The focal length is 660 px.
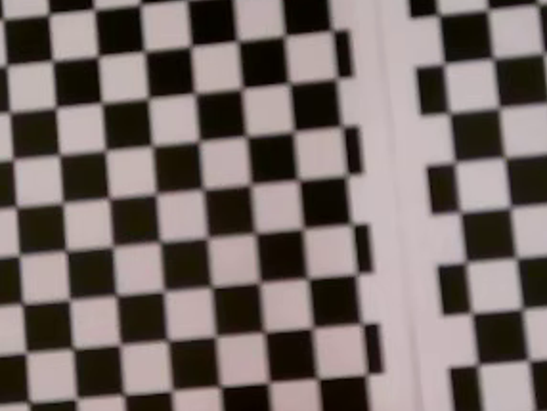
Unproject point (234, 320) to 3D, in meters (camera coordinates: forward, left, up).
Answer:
(0.091, 0.005, -0.015)

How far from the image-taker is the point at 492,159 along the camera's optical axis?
8.8cm

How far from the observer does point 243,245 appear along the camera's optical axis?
91 mm

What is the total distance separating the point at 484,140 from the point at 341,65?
2.2 centimetres

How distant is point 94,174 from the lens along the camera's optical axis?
0.092 meters

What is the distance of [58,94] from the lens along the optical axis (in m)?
0.092

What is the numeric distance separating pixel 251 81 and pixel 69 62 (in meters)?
0.025

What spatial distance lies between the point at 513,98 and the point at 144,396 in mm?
64

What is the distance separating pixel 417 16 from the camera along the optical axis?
0.088 m

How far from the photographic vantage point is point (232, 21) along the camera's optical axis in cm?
9.0

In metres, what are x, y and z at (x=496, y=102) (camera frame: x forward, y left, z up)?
(0.088, -0.030, 0.014)

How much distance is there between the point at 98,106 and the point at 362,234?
40 millimetres

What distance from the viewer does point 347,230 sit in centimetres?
9.0

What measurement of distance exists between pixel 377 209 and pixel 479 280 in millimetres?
16

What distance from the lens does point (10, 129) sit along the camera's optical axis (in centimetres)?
9.3

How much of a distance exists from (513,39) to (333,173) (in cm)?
3.0

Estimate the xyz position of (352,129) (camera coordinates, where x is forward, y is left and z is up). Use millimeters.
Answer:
(89, -11, 10)

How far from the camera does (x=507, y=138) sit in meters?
0.088
